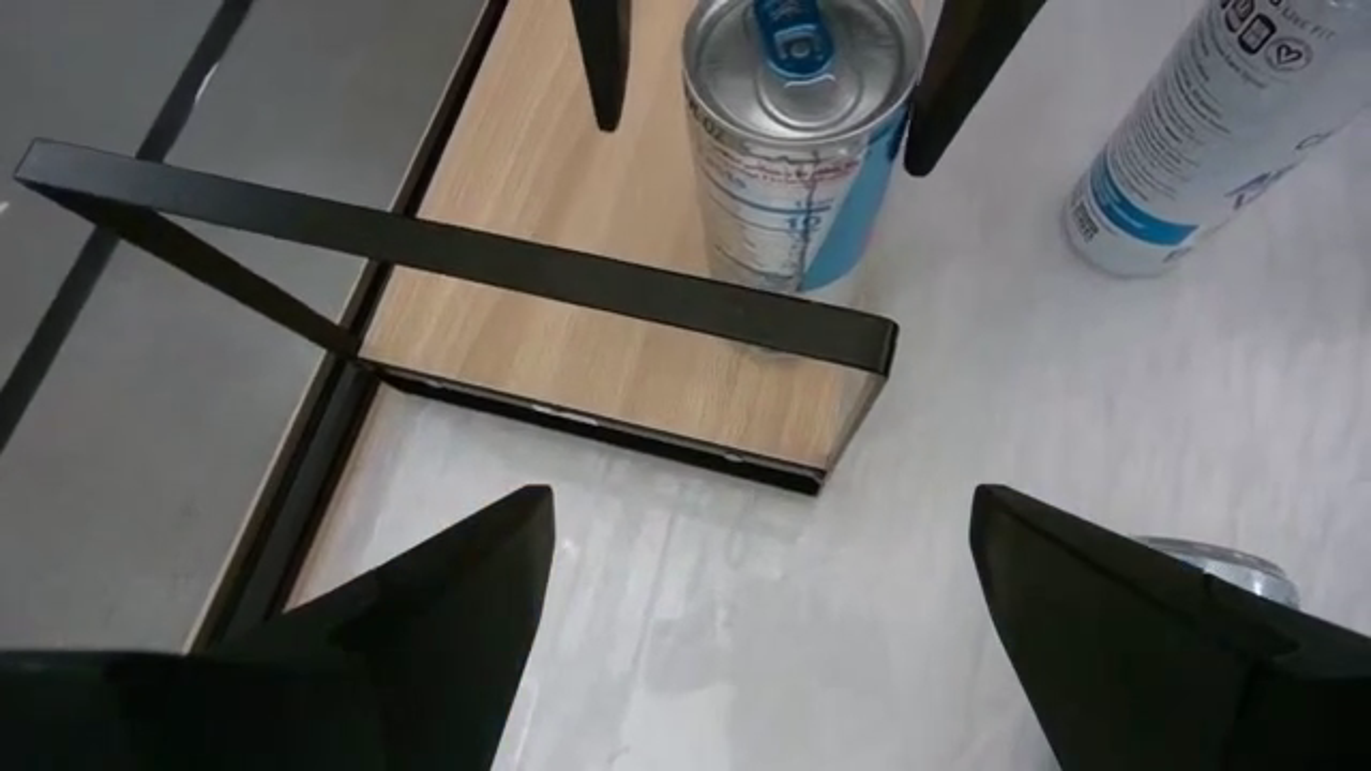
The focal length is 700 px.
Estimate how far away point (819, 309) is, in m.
0.126
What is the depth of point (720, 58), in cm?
15.3
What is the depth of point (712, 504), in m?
0.299
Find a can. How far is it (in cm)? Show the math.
Location: (797, 65)
Endpoints: (692, 152), (896, 152)
Size in pixels = 896 − 692 = 204 px
True size ≈ 4.7 cm
Depth = focal length × true size ÷ size in pixels = 700 × 4.7 ÷ 204 = 16.1 cm
